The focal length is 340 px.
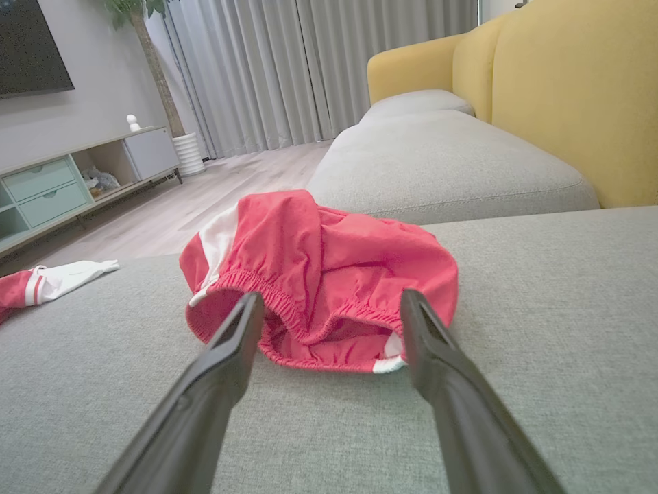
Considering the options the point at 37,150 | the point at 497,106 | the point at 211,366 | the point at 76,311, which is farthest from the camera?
the point at 37,150

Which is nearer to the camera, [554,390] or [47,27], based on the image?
[554,390]

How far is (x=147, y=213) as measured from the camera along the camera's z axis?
7.632 ft

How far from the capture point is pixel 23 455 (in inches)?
8.06

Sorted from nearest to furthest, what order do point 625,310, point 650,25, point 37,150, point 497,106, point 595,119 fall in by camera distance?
point 625,310 → point 650,25 → point 595,119 → point 497,106 → point 37,150

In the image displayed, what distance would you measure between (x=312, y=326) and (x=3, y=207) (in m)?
2.242

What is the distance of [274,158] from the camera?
129.61 inches

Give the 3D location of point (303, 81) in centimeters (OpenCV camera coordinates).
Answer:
(-25.5, -167.8, 356.2)

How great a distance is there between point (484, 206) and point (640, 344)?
0.409 metres

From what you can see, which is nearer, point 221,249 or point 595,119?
point 221,249

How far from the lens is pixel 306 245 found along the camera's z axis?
0.815 ft

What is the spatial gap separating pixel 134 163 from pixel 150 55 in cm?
115.1

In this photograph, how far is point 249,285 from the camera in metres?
0.222

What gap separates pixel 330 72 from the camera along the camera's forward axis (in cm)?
348.4

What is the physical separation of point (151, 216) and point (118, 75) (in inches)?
60.60

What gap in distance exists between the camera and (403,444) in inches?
6.50

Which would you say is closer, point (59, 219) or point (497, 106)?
point (497, 106)

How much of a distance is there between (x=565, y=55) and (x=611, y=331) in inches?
30.36

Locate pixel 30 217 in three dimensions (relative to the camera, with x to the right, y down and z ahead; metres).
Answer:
(-1.638, -0.166, 1.815)

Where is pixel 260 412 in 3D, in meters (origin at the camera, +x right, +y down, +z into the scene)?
(-0.042, 0.101, 0.198)

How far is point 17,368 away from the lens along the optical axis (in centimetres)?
29.2

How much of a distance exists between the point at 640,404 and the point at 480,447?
0.172 m

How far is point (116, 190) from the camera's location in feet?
7.969
